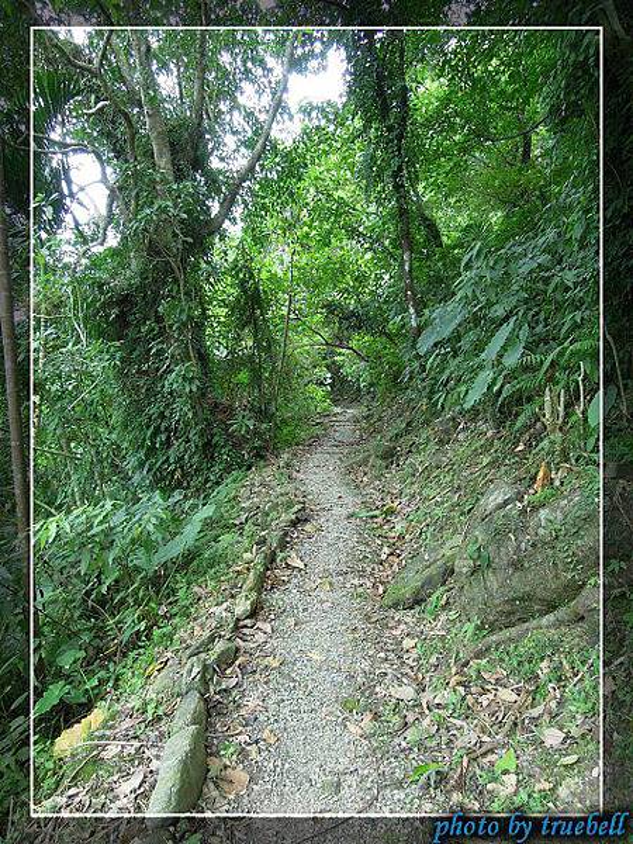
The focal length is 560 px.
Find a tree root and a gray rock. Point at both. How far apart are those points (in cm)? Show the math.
Tree root: pixel (540, 623), depth ≈ 255.9 cm
Gray rock: pixel (529, 560), depth ≈ 269.8 cm
Offset across the image ≈ 25.6 cm
Depth offset = 269.8 - 255.9 = 13.9 cm
Total distance = √(offset across the image² + depth offset²) = √(25.6² + 13.9²) = 29.1 cm
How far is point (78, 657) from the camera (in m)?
2.636
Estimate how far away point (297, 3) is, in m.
2.938
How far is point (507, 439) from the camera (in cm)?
336.8
